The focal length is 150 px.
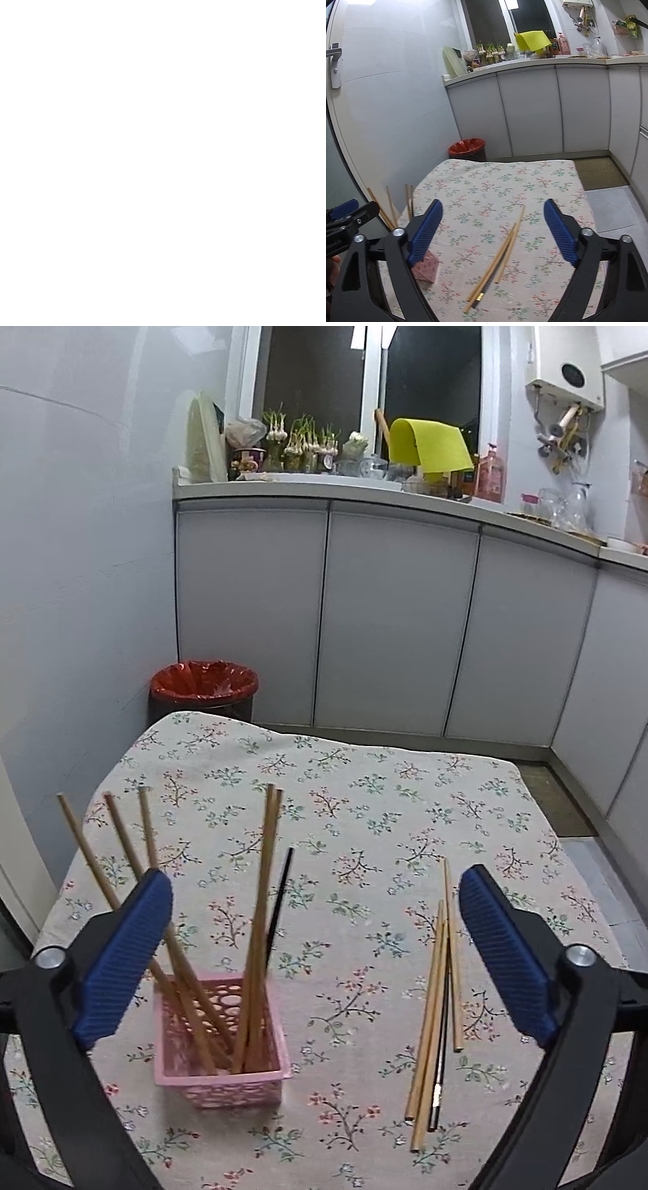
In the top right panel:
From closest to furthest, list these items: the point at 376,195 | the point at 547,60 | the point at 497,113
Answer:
the point at 376,195 < the point at 547,60 < the point at 497,113

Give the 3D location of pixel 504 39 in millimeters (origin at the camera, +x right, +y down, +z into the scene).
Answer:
(172, -1303, 1248)

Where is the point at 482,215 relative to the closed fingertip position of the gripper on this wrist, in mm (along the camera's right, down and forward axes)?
(-22, 124, 302)

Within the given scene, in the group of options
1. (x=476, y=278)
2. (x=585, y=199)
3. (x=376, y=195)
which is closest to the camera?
(x=476, y=278)

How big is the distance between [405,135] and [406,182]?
0.241m

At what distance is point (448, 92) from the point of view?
1.059m

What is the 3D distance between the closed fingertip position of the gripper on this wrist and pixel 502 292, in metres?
0.242

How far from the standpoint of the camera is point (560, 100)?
882 mm

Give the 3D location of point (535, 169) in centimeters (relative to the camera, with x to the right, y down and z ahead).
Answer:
(18.5, 3.0, 55.8)

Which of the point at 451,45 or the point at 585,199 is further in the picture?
the point at 451,45

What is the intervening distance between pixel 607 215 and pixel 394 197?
1.056 meters

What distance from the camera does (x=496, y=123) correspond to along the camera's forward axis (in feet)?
3.593

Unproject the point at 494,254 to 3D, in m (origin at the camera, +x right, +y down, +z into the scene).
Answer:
(0.015, 0.219, 0.308)

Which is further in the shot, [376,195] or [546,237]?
[376,195]

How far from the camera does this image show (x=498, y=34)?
1.236 m

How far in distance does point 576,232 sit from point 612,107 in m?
1.151

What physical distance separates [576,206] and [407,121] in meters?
0.825

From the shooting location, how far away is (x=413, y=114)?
0.748 meters

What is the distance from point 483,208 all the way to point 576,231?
40.6cm

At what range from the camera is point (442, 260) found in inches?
12.50

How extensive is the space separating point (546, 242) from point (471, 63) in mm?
1642

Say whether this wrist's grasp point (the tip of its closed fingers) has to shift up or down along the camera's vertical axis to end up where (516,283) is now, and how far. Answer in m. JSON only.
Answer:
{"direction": "down", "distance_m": 0.209}

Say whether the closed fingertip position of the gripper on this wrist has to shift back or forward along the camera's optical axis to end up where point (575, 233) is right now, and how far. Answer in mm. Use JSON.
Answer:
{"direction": "back", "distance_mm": 62}

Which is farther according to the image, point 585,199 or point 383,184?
point 383,184

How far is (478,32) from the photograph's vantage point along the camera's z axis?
4.207ft

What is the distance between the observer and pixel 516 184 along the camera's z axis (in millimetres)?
517

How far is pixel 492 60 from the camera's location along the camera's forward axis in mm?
1338
